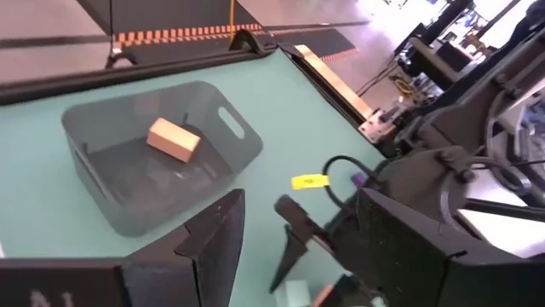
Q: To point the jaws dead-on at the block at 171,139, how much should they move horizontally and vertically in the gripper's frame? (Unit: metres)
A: Go 0.150 metres left and 0.050 metres down.
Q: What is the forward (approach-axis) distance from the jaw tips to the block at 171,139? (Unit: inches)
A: I'd say 10.2 inches.
